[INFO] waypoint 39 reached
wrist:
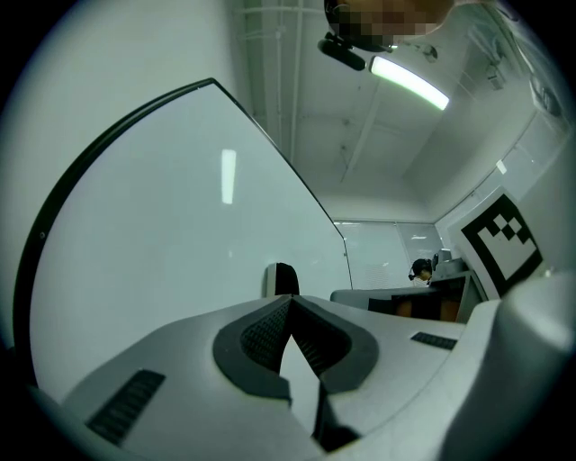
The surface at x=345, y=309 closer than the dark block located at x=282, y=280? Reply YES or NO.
YES
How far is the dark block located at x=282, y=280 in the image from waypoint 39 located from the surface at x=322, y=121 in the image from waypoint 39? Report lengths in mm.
It's about 2492 mm.
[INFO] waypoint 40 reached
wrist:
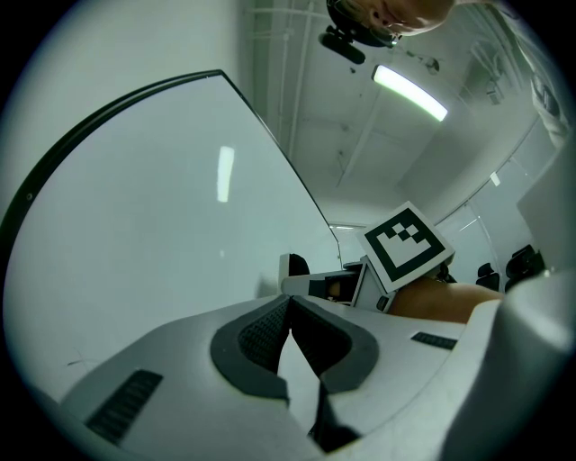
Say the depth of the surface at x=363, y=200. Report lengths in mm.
I'd estimate 2498 mm.
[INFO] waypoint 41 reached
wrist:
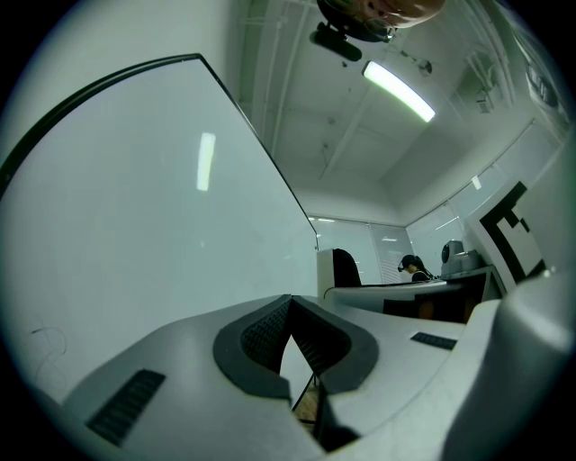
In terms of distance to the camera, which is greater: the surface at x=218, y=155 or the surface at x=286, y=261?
The surface at x=286, y=261 is the more distant one.
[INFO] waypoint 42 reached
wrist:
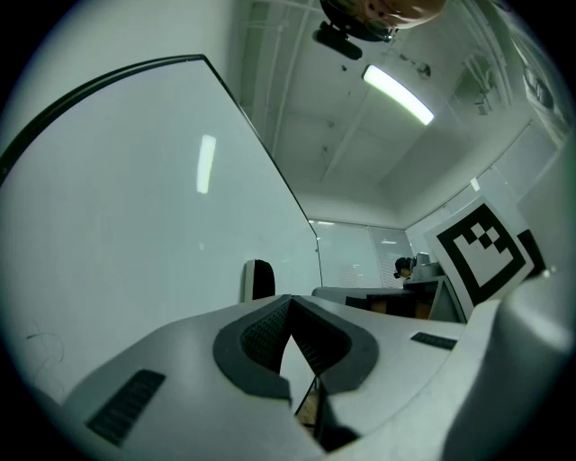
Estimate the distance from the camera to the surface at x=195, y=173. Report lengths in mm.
Close to 167 mm.
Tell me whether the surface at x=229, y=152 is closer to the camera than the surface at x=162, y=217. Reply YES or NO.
NO
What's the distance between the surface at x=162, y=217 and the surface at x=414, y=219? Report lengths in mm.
approx 3736 mm
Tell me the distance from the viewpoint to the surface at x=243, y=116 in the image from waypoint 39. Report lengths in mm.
Approximately 297 mm.
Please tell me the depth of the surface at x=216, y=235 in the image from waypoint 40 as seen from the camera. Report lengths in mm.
I'd say 156 mm.
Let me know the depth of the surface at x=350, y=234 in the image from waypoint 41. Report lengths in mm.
It's roughly 2299 mm from the lens.
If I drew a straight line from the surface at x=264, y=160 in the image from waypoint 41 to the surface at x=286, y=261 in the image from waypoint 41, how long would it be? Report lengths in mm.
Around 355 mm, point to point.
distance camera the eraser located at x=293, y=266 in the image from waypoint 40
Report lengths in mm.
Around 201 mm.
